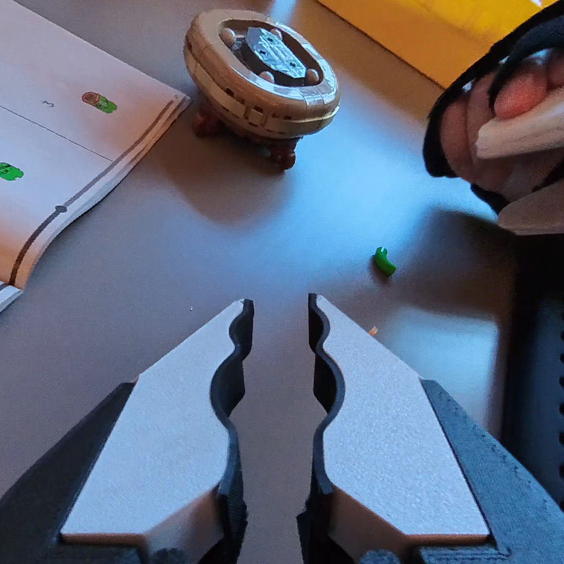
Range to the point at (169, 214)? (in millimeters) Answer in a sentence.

The camera is 242 mm from the point at (169, 214).

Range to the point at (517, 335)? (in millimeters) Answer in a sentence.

The camera is 290 mm from the point at (517, 335).

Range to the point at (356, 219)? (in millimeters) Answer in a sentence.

The camera is 306 mm from the point at (356, 219).

